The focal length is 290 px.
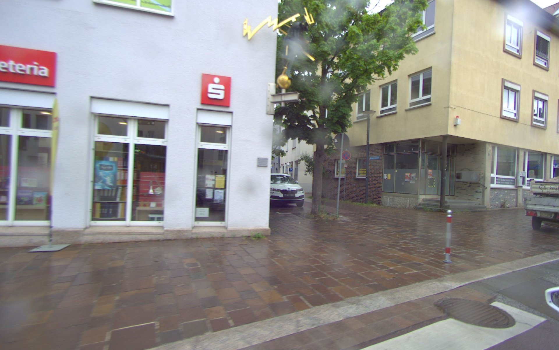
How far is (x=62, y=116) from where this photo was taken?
573cm

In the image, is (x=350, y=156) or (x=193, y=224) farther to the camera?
(x=350, y=156)

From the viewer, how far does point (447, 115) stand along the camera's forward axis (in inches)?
509

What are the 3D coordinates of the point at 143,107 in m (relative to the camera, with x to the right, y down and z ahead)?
(-3.00, -1.45, 6.24)

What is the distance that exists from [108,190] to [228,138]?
289cm

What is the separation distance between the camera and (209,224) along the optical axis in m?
6.74

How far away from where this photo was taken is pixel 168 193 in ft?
20.8

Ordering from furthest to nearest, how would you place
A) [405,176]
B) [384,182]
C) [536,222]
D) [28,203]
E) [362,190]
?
[362,190], [384,182], [405,176], [536,222], [28,203]

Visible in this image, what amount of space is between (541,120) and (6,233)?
23841mm

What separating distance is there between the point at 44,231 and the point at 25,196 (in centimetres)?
127

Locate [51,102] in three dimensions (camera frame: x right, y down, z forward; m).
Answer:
(-4.62, -1.43, 5.76)

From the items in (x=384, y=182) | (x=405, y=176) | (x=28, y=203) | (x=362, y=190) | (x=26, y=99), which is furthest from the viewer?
(x=362, y=190)

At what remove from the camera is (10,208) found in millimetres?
5735

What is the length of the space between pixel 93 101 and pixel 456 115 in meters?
14.1

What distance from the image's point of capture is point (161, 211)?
7098 mm

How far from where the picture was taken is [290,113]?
35.2 feet

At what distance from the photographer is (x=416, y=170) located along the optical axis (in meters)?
14.5

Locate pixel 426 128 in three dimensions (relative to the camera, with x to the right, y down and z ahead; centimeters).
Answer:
(693, -225, 1374)

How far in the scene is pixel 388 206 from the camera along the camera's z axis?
1390 centimetres

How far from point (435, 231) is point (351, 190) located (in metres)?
13.3

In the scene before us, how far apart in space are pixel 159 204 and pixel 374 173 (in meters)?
13.0

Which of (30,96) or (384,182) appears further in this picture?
(384,182)

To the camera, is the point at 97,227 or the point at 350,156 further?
the point at 350,156
